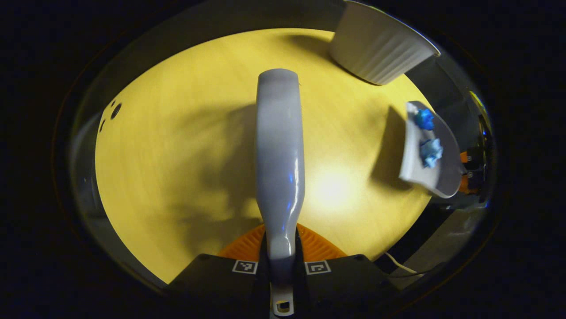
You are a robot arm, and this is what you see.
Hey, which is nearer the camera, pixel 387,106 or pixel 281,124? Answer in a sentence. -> That's pixel 281,124.
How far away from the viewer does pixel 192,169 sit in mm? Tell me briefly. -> About 143 millimetres from the camera.
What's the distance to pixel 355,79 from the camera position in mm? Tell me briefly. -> 200 millimetres from the camera.
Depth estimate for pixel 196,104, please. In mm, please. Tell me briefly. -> About 150 millimetres.
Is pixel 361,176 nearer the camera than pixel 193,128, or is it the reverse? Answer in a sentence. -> The closer one is pixel 193,128.
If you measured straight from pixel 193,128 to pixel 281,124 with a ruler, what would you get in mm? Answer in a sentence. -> I get 128 millimetres.
